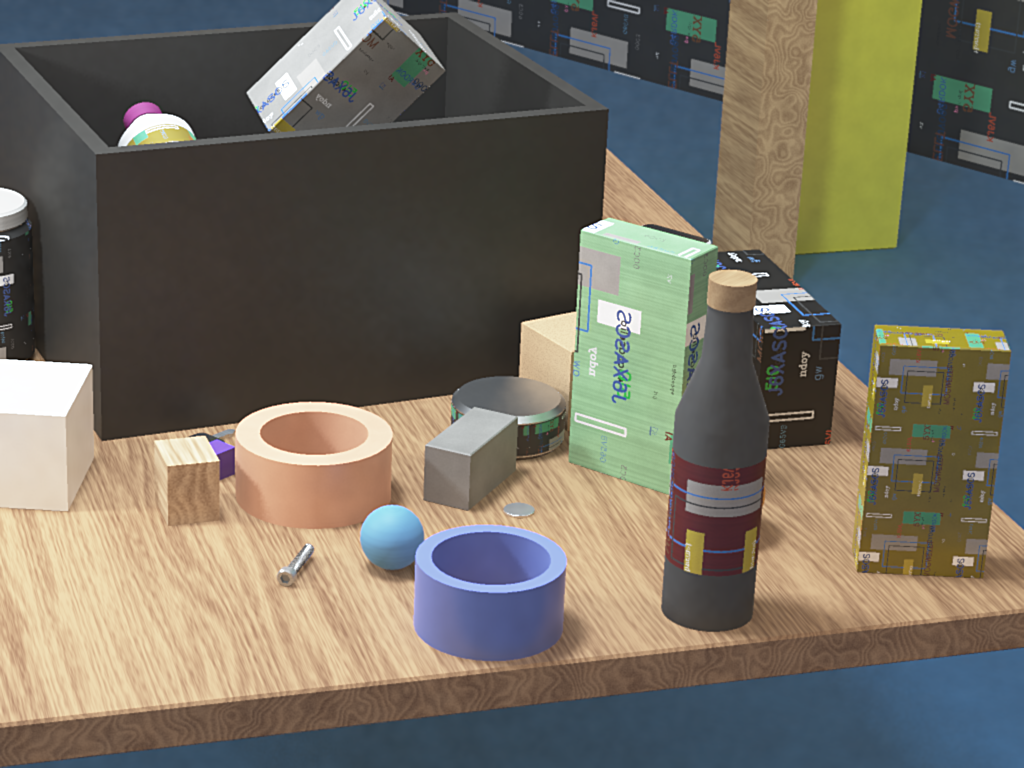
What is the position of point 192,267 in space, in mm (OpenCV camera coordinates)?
(-232, -84, 1877)

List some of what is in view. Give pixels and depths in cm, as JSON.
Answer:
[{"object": "block", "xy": [186, 480], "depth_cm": 176.4}, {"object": "box", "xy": [635, 347], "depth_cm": 183.1}]

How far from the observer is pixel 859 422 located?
1990 mm

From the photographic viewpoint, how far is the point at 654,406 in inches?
72.29

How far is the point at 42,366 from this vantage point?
72.26 inches

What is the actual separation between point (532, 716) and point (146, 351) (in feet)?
3.264

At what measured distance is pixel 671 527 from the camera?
5.431ft

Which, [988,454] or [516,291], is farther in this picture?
[516,291]

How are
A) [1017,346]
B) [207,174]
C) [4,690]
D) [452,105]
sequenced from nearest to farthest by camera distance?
[4,690], [207,174], [452,105], [1017,346]

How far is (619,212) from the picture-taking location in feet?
7.977

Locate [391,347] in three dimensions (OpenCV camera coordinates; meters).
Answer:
(-0.092, -0.028, 1.969)

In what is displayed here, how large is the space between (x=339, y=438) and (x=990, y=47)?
2.917 metres

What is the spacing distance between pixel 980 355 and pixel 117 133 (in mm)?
787

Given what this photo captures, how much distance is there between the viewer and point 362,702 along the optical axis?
158.6 centimetres

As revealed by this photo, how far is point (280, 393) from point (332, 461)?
191 mm

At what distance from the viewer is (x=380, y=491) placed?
1799 mm

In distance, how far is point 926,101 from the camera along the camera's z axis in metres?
4.649

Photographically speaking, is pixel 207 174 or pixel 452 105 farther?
pixel 452 105
